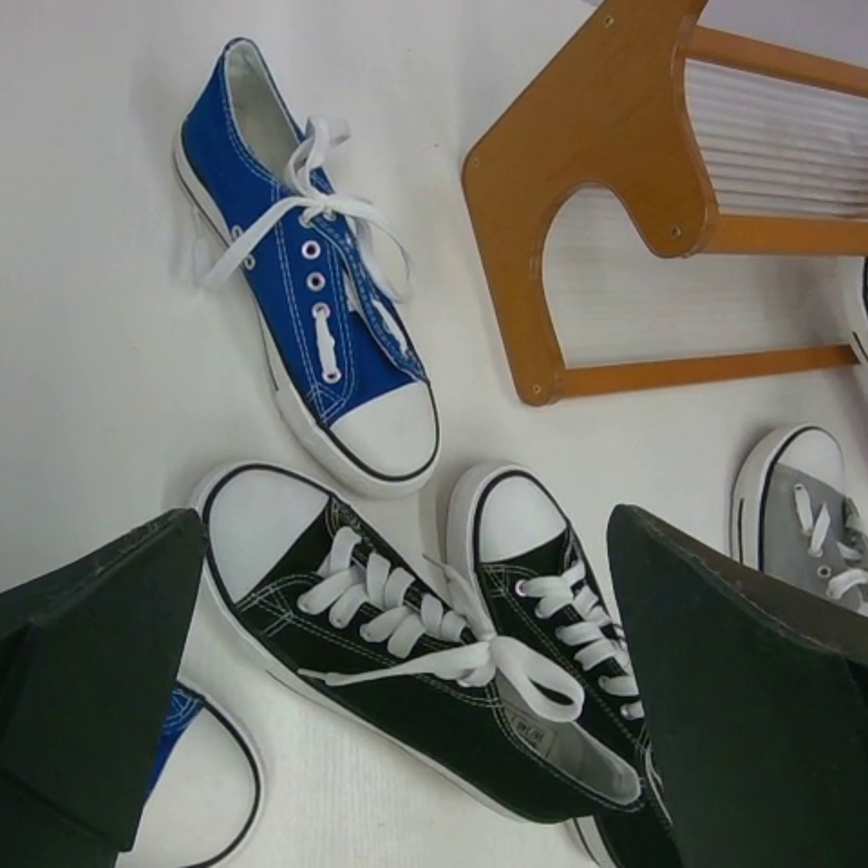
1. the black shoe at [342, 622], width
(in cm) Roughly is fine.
8cm.
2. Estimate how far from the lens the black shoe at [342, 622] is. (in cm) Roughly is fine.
33cm.
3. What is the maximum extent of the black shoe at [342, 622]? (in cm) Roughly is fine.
24cm.
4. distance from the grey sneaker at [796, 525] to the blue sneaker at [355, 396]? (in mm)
358mm.
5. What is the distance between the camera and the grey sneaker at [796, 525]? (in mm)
519mm.
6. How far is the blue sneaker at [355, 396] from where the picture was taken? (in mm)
380mm.
